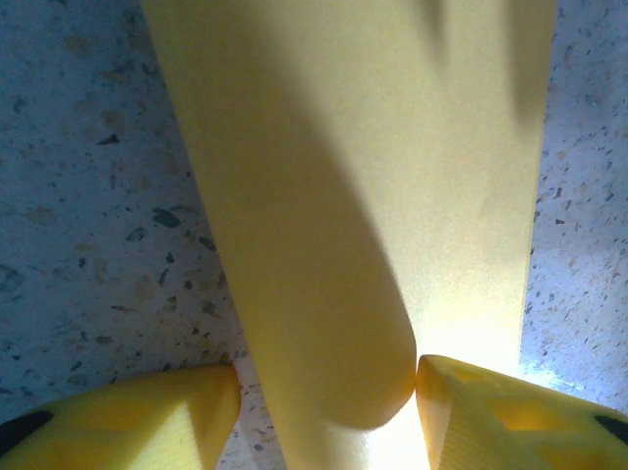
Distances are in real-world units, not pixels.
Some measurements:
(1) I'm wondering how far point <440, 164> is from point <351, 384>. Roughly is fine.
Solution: 6cm
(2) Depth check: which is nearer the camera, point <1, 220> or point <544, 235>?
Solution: point <1, 220>
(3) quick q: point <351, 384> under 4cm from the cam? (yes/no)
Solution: no
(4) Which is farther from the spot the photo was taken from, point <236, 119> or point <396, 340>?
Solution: point <396, 340>
